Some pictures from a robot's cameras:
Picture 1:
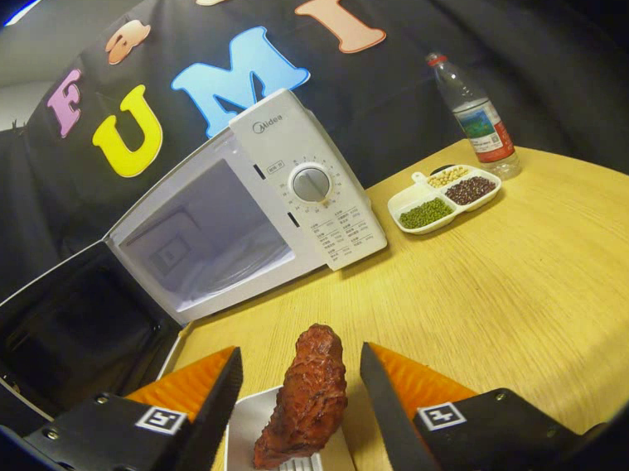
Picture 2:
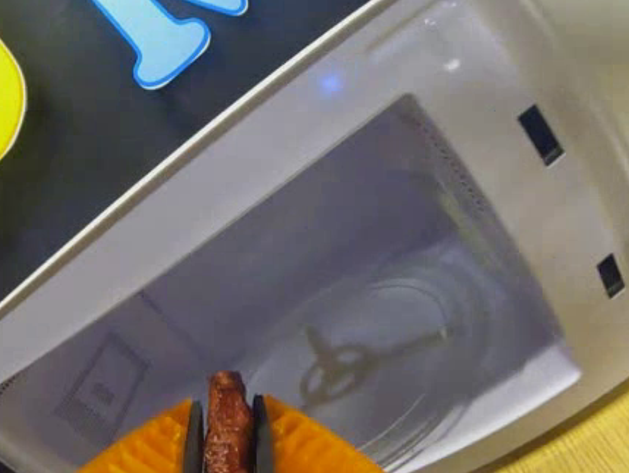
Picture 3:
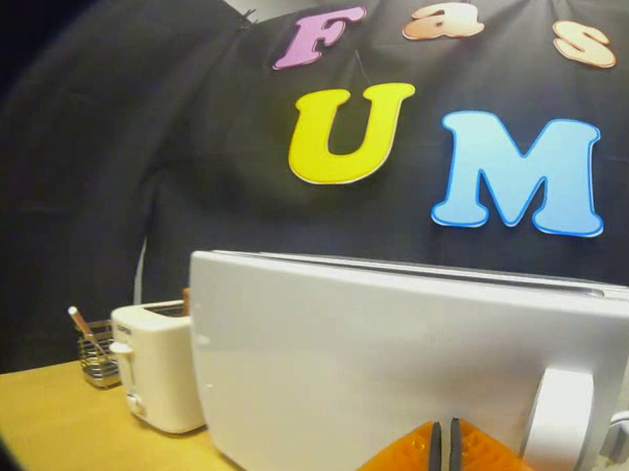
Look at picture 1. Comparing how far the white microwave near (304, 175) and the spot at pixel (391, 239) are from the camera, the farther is the spot at pixel (391, 239).
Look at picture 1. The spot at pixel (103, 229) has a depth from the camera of seventy-nine centimetres.
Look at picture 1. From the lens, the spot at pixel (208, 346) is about thirty-four centimetres away.
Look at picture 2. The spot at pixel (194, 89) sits fifty-one centimetres from the camera.
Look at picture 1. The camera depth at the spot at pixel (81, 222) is seventy-eight centimetres.
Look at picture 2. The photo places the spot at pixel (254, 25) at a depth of forty-nine centimetres.
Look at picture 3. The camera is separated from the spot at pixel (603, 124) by fifty-one centimetres.
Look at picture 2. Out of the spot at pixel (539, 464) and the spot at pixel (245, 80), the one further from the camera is the spot at pixel (245, 80).
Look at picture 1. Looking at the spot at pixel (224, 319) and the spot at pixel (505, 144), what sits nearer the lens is the spot at pixel (505, 144).
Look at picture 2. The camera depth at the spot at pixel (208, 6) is forty-eight centimetres.
